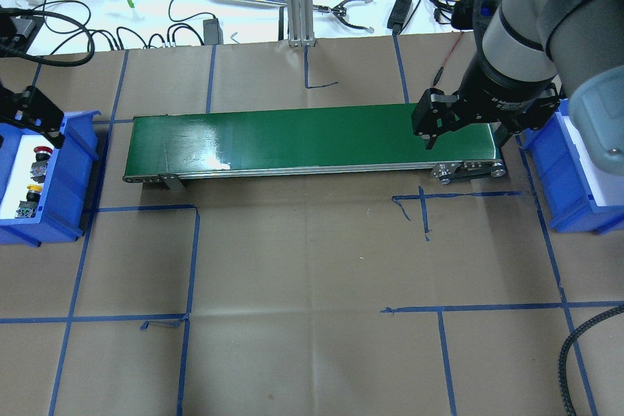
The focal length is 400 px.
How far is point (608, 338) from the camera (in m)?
0.744
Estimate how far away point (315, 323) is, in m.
0.775
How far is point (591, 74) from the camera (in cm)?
24.1
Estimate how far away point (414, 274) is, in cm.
80.6
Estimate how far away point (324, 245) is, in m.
0.839
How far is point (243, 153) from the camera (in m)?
0.865
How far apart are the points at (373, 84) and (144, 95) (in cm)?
58.5
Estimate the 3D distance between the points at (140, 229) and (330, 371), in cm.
49.7
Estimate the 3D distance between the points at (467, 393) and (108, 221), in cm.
80.1
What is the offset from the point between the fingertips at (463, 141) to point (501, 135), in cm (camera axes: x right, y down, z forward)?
4.3, -0.5, -1.5
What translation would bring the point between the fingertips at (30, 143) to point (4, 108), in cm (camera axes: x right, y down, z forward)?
2.6, -2.8, -8.6
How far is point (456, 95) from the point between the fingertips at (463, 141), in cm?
10.3
